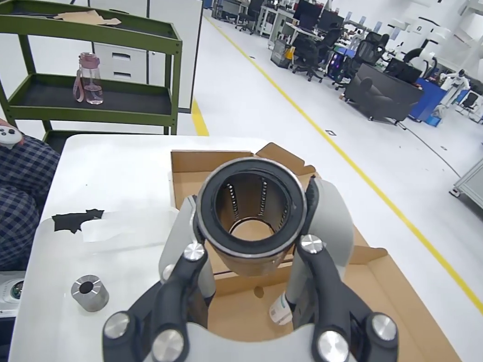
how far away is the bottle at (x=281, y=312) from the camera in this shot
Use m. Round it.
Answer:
0.35 m
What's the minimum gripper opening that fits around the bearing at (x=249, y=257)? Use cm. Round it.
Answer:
5 cm
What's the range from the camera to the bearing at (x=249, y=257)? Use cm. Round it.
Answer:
10 cm
